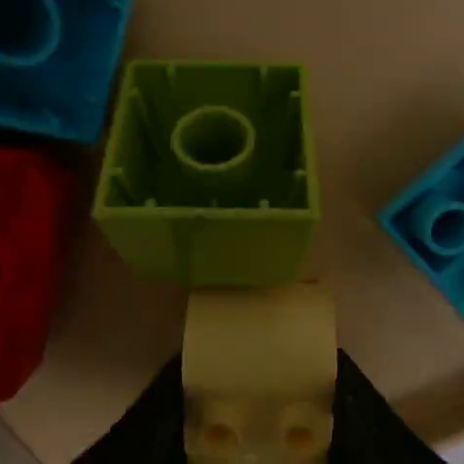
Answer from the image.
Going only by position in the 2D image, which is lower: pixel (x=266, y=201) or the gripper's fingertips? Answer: The gripper's fingertips.
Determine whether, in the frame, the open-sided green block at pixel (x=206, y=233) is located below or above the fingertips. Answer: Above.
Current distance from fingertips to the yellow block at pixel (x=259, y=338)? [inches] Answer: 1.0 in.
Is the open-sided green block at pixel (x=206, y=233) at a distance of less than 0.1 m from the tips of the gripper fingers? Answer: Yes.
